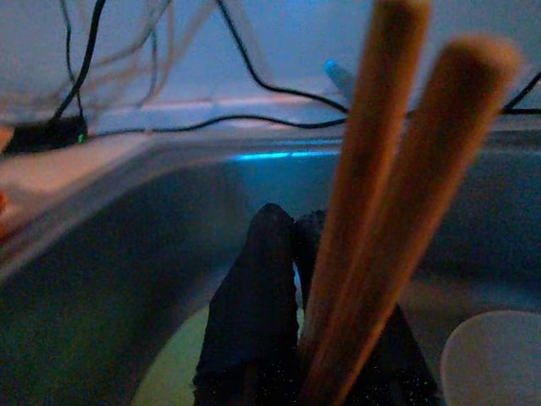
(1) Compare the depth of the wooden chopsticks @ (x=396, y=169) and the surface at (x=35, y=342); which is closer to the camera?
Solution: the wooden chopsticks @ (x=396, y=169)
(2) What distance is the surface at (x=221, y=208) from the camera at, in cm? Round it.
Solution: ~38 cm
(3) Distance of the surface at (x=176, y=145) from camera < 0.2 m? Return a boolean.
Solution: false
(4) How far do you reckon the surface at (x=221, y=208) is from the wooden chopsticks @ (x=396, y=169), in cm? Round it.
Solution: ~34 cm
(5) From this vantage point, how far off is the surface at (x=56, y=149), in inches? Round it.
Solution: ~18 in
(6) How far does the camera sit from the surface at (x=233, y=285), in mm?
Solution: ~66 mm
